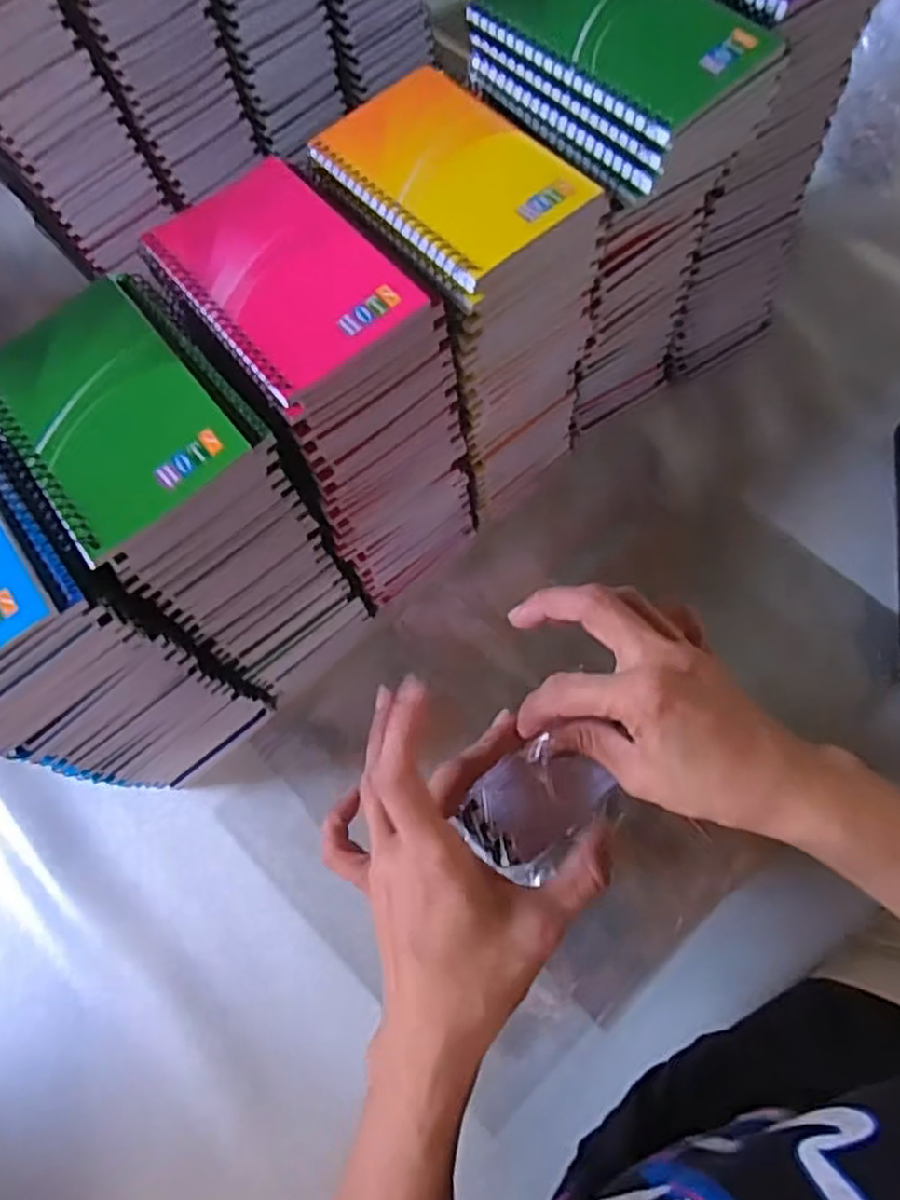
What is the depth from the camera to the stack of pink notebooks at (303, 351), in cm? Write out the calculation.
Edges: (229, 185), (463, 542)
True span across the view ≈ 25.6 cm
Span in the image = sqrt((463 - 229)^2 + (542 - 185)^2) = 427 px
Focal length ≈ 730 px
Depth = focal length * true span / span in the image = 730 * 25.6 / 427 = 43.8 cm
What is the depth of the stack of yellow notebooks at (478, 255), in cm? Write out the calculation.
Edges: (386, 88), (564, 452)
True span across the view ≈ 25.3 cm
Span in the image = sqrt((564 - 386)^2 + (452 - 88)^2) = 405 px
Depth = focal length * true span / span in the image = 730 * 25.3 / 405 = 45.6 cm
